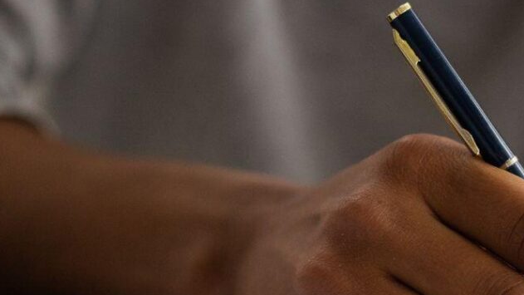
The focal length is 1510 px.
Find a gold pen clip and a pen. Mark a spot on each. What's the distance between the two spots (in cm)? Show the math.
Gold pen clip: at (433, 92), depth: about 39.0 cm
Pen: at (487, 142), depth: about 38.7 cm
Difference in the image plane: about 1.9 cm
Depth difference = 39.0 - 38.7 = 0.3 cm
Total distance = sqrt(difference in the image plane^2 + depth difference^2) = sqrt(1.9^2 + 0.3^2) = 1.9 cm
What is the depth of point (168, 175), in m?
0.491
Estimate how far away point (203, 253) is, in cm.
46.0
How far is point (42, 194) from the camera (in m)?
0.500
